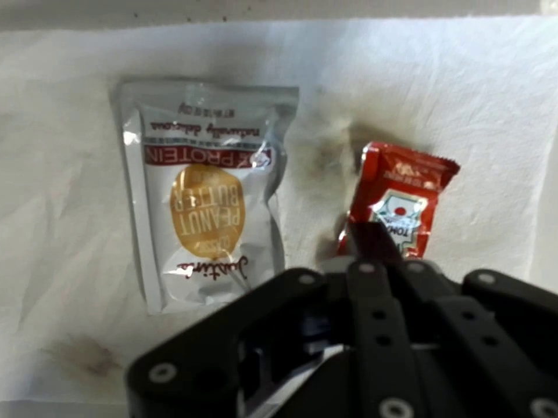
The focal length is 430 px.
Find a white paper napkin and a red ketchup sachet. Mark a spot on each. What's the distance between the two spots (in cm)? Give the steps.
White paper napkin: at (493, 174), depth ≈ 18.0 cm
Red ketchup sachet: at (411, 185), depth ≈ 17.3 cm
Difference in the image plane ≈ 3.7 cm
Depth difference = 18.0 − 17.3 = 0.7 cm
Distance = √(difference in the image plane² + depth difference²) = √(3.7² + 0.7²) = 3.8 cm
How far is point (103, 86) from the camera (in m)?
0.17
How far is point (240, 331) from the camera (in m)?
0.10
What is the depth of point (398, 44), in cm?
15.6
